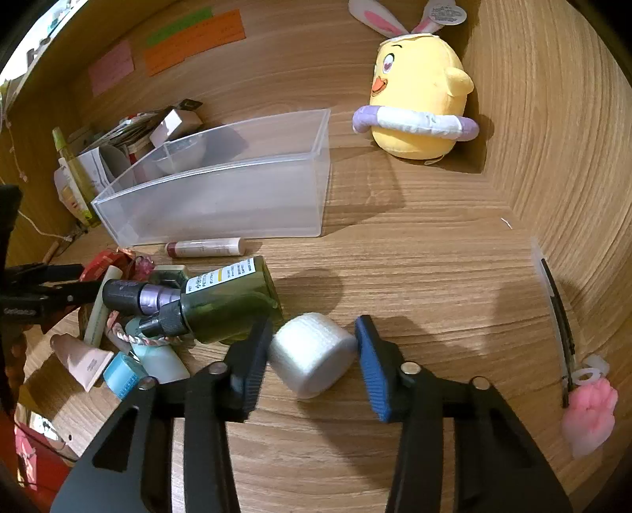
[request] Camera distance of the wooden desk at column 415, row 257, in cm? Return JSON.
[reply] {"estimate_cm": 17.0}
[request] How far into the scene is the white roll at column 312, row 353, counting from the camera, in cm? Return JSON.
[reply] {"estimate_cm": 9.2}
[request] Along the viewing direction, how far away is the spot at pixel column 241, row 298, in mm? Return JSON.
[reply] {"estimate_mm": 119}
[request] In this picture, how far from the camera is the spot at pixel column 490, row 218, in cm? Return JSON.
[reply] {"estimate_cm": 18.8}
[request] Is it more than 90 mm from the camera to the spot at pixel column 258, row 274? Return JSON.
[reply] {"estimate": true}
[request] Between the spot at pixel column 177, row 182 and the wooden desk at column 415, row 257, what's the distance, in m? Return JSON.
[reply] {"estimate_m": 0.194}
